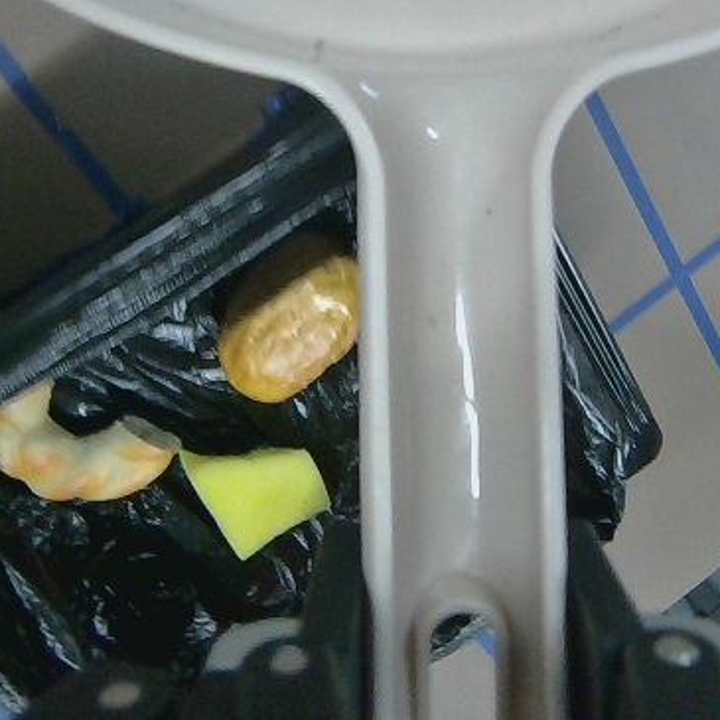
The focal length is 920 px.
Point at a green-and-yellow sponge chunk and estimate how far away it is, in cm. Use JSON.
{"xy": [257, 494], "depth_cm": 46.2}
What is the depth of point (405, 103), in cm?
15.3
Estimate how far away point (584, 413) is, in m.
0.42
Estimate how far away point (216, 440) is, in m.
0.47
